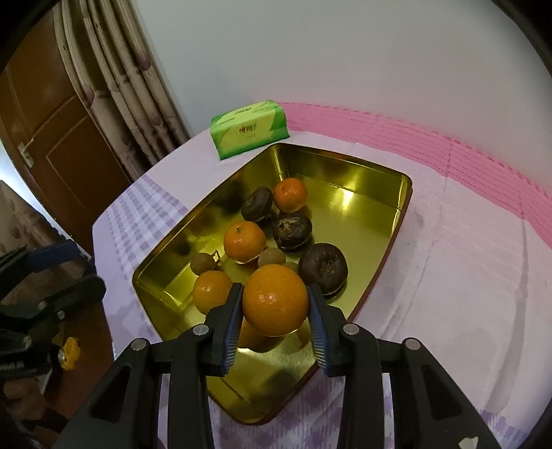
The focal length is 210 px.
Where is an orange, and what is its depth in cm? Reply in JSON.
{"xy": [275, 303], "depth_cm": 9.6}
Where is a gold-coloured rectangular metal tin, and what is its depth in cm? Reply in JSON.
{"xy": [359, 200], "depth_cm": 22.0}
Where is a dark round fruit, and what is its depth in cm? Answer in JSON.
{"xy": [323, 264], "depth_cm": 15.5}
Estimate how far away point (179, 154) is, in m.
0.446
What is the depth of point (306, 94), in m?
0.438
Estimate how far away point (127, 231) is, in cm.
30.5
